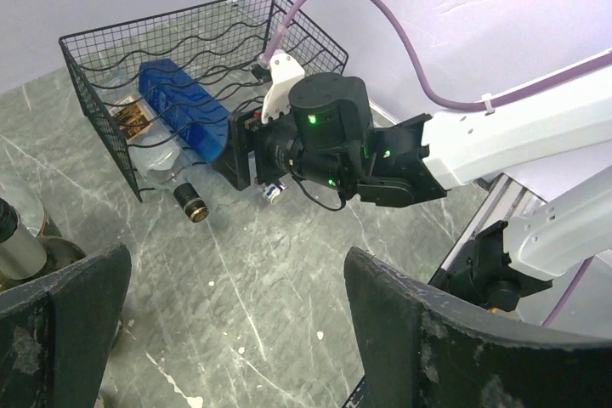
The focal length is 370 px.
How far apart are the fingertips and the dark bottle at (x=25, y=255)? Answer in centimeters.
Around 16.2 cm, I'd say.
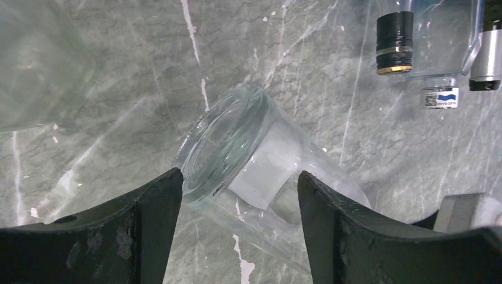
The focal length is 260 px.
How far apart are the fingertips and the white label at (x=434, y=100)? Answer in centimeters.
Around 23.4 cm, I'd say.
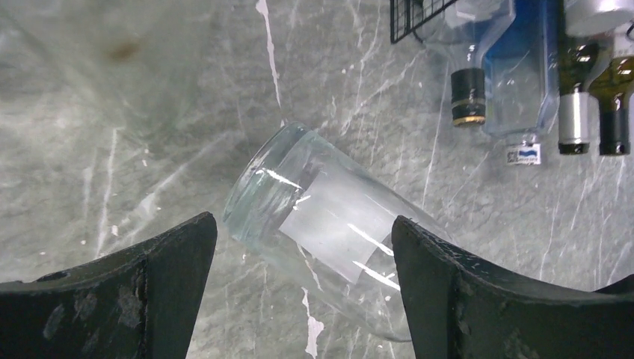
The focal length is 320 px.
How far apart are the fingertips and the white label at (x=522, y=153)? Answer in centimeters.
Around 27.5 cm, I'd say.
